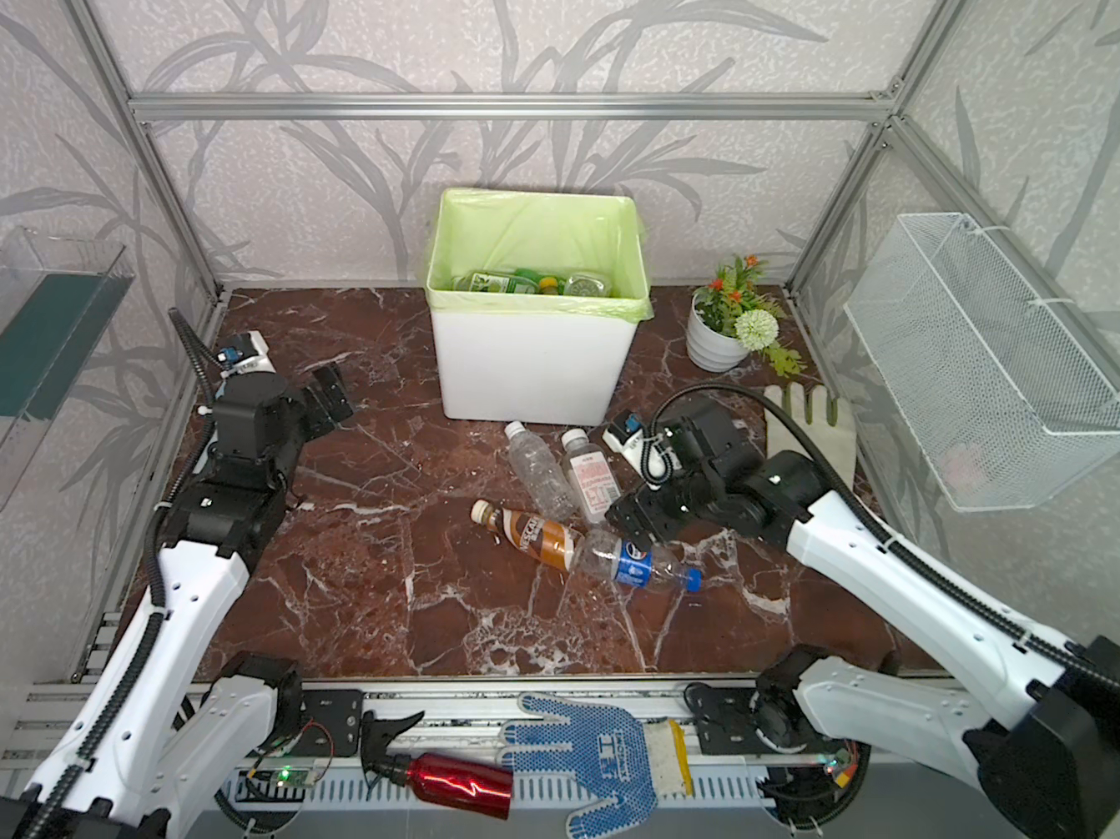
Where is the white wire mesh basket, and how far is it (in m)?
(990, 418), 0.792 m
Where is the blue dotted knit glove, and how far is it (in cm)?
(608, 749), 72.6 cm
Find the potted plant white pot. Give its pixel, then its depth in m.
(732, 319), 1.005 m
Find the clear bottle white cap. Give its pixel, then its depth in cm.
(542, 477), 95.5 cm
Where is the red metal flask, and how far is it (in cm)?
(486, 789), 67.0 cm
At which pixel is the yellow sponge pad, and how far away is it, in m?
(667, 744), 0.730 m
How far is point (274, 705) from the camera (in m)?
0.644
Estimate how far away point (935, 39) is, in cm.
88.0
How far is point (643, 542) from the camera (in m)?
0.720
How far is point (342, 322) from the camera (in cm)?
118.9
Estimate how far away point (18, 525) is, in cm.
76.9
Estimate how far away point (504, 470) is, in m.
0.977
